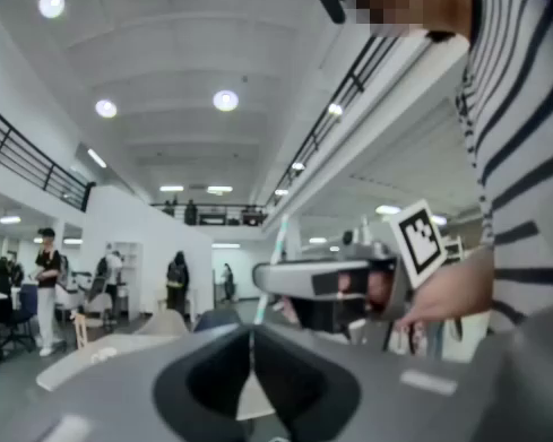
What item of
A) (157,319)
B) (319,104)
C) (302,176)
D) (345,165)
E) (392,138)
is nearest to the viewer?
(157,319)

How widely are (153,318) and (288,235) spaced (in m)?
3.015

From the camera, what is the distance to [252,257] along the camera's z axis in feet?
20.886

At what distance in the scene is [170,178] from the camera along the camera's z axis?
24.201 ft

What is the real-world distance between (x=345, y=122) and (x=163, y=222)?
425.9 centimetres

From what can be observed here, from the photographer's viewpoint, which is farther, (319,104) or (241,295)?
(241,295)

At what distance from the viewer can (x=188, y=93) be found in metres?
3.955

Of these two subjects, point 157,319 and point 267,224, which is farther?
point 267,224

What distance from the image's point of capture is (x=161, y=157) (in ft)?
19.785

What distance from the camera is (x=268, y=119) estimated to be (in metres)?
5.316

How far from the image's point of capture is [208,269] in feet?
12.786

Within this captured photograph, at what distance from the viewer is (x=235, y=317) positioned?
1.182m

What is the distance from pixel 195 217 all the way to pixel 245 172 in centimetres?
349.3

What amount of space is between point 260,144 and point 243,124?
1133 mm

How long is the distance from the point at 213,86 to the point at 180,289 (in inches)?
210.47

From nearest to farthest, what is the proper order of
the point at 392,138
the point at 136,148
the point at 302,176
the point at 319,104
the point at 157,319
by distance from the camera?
the point at 157,319 < the point at 392,138 < the point at 302,176 < the point at 319,104 < the point at 136,148

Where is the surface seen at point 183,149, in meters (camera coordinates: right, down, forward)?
(-3.557, -2.924, 5.939)

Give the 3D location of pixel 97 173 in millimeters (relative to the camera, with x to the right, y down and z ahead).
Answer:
(-7144, -2226, 4675)

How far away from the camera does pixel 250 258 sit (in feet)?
20.751

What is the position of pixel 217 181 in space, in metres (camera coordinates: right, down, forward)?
(-2.938, -2.070, 8.281)

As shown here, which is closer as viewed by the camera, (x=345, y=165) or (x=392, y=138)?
(x=392, y=138)

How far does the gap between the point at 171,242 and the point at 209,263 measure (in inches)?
44.04

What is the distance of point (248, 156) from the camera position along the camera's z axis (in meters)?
6.984
